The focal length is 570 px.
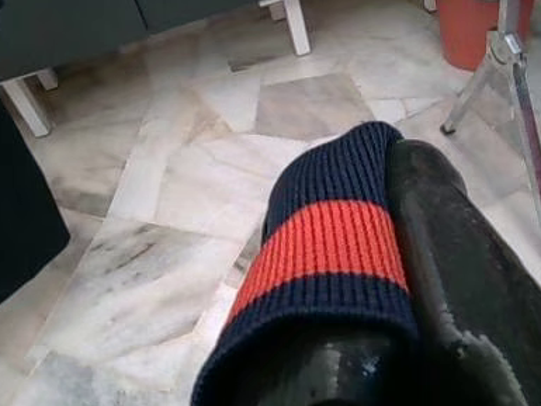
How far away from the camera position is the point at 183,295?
1.040 meters

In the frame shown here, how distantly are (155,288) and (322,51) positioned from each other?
0.804 metres

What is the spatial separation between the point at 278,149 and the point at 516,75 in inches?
22.31

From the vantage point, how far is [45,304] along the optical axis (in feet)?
3.646

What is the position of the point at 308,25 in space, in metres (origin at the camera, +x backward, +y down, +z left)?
(-1.624, -0.507, -0.111)

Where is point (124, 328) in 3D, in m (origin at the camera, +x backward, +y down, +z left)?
(-1.022, 0.222, 0.257)

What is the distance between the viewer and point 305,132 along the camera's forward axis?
4.226 ft

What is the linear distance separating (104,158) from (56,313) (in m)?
0.455

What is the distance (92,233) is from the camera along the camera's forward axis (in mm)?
1225

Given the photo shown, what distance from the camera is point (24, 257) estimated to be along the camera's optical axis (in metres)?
0.945

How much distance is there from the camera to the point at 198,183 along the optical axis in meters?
1.253

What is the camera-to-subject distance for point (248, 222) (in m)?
1.131

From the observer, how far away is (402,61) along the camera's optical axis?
1393mm

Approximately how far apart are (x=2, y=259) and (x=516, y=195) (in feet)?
2.884

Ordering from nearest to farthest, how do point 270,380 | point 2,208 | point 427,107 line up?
1. point 270,380
2. point 2,208
3. point 427,107

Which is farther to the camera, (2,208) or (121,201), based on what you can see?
(121,201)

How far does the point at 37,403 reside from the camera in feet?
3.131

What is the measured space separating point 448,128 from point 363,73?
324mm

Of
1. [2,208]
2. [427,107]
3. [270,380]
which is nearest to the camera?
[270,380]

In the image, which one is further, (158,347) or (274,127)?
(274,127)

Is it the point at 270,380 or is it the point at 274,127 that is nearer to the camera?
the point at 270,380

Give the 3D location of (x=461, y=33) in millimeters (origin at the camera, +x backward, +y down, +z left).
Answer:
(-1236, -378, -426)

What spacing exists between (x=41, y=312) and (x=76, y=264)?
0.117 m
